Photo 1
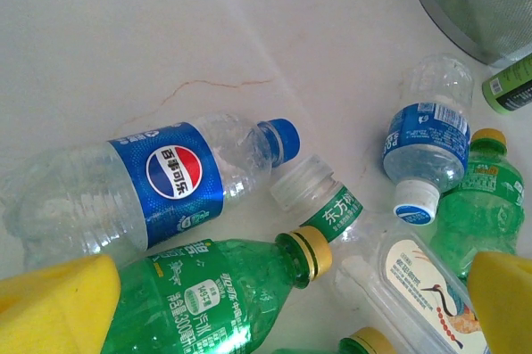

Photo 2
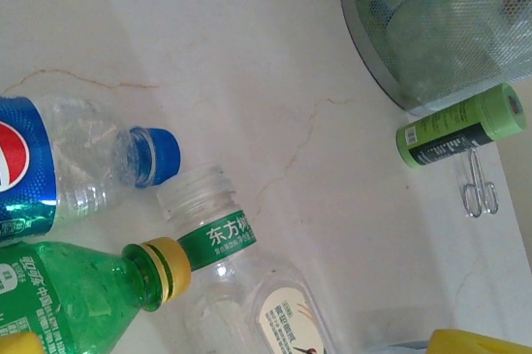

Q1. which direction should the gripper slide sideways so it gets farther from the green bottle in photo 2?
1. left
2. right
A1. 2.

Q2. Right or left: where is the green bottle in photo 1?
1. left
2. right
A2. 2.

